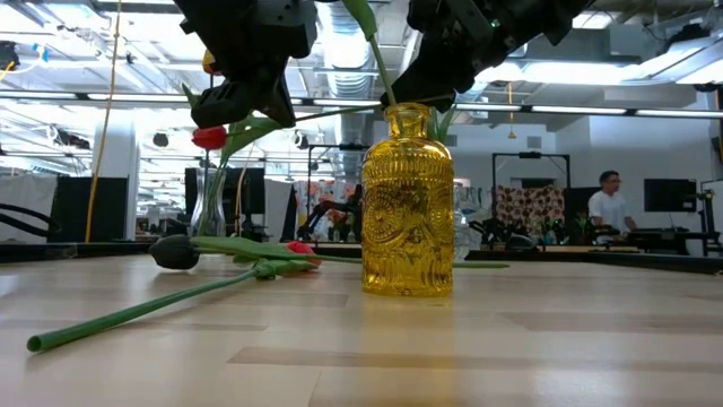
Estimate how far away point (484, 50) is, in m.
0.32
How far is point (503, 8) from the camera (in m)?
0.38
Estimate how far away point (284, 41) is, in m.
0.33
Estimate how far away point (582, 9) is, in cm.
41.8
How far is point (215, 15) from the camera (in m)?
0.32
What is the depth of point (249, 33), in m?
0.33
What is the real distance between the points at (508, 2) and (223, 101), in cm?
30.1
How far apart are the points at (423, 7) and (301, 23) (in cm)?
14.6
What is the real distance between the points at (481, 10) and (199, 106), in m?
0.26
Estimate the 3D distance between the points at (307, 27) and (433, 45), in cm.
12.2
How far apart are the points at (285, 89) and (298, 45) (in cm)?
9.1
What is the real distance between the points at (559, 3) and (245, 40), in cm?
32.0
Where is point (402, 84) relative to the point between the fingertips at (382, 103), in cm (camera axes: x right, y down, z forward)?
2.0, -1.4, -2.1
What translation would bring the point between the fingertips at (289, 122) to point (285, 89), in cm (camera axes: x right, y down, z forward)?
0.0, -3.2, -2.6
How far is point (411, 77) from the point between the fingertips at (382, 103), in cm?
4.2
